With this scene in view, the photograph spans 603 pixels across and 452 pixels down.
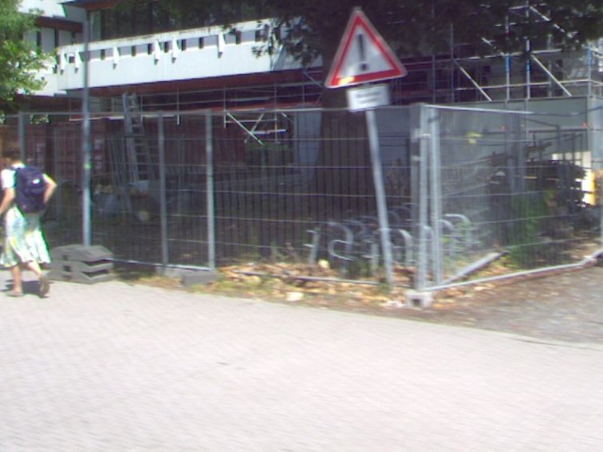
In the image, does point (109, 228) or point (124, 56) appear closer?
point (109, 228)

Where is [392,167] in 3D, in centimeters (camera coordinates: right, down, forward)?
(318, -197, 2703)

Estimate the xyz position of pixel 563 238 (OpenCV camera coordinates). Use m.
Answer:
(4.23, 0.21, 12.31)

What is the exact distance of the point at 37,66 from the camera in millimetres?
41952

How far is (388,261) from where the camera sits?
31.8ft

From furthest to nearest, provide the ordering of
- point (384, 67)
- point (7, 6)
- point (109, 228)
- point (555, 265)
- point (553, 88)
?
point (7, 6), point (553, 88), point (109, 228), point (555, 265), point (384, 67)

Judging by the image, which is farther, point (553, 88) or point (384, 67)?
point (553, 88)

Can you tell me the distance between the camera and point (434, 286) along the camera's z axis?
8192 millimetres

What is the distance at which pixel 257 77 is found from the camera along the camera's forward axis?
36.9m

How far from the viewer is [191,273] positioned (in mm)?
9339

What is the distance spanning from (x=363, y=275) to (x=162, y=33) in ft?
136

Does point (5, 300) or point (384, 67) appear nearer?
point (384, 67)

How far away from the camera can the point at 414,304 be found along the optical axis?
7814mm

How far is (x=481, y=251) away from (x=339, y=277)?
7.04 ft

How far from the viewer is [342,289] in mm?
8669

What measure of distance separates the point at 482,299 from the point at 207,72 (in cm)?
3075

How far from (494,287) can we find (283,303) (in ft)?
8.02

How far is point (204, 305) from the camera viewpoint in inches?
317

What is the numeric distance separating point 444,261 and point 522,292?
3.02ft

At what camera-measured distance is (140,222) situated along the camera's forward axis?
55.4ft

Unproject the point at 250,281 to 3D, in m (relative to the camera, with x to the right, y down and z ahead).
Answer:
(-0.55, 0.60, 9.03)

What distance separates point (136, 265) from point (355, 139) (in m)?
7.57

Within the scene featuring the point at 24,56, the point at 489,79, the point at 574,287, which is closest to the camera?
the point at 574,287
